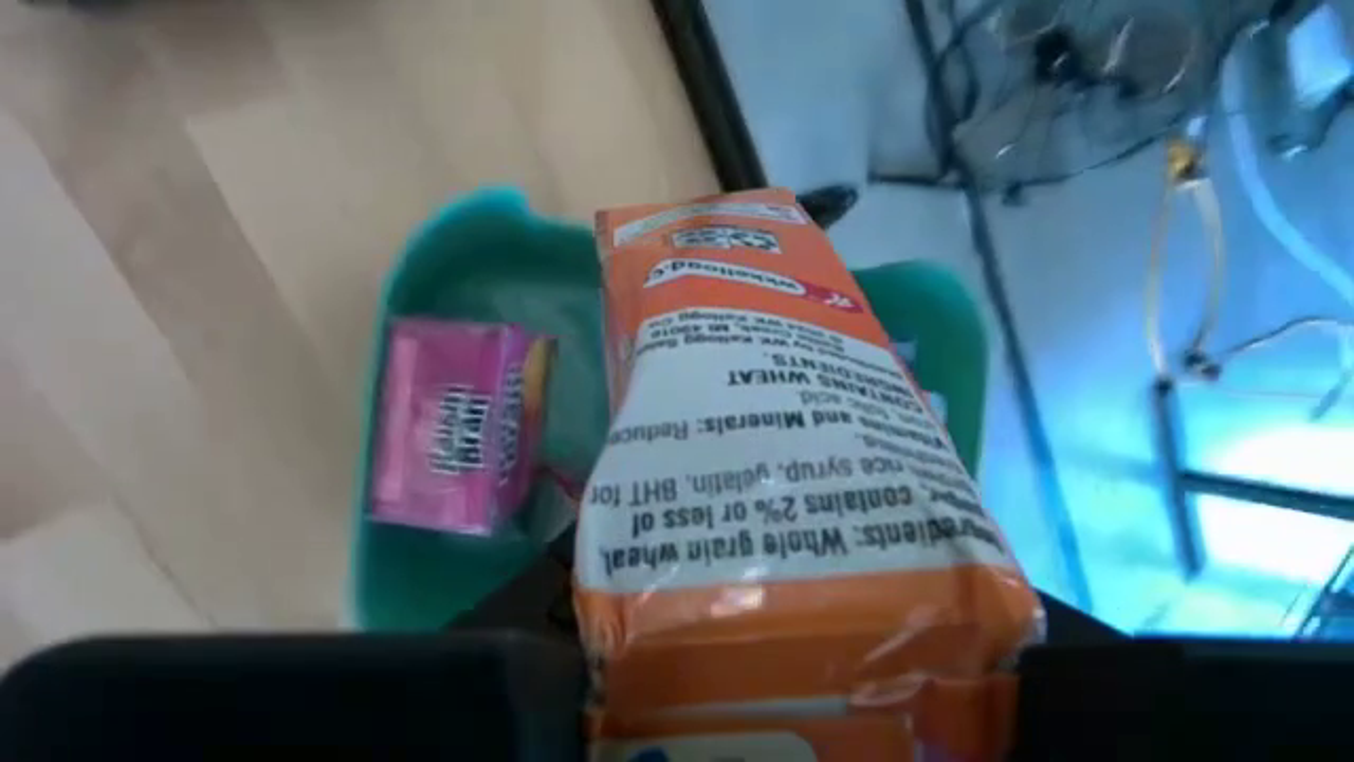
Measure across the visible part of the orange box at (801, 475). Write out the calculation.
Real size ≈ 3.9 cm
Edges: (591, 475), (967, 475)
Apparent size = 967 - 591 = 376 px
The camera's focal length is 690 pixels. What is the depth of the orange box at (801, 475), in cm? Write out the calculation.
Distance = focal length · real size / apparent size = 690 · 3.9 / 376 = 7.2 cm
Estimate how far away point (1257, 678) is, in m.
0.035
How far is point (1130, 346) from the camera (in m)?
2.196
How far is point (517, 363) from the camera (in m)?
0.241
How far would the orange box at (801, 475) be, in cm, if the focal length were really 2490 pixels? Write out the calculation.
Distance = focal length · real size / apparent size = 2490 · 3.9 / 376 = 25.8 cm
